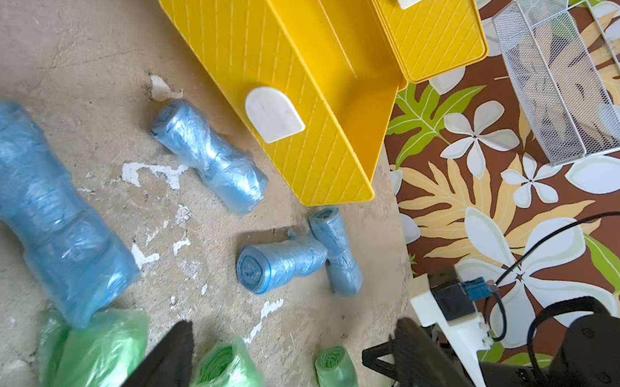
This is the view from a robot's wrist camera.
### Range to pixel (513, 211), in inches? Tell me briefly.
It's 25.4 inches away.

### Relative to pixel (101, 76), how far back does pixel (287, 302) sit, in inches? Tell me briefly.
Around 5.0 inches, I think.

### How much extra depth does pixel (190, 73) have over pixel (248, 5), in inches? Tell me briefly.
Around 4.4 inches deeper.

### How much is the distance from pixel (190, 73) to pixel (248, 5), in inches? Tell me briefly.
Best guess: 5.4 inches.

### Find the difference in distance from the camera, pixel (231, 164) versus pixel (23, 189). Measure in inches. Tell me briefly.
About 4.3 inches.

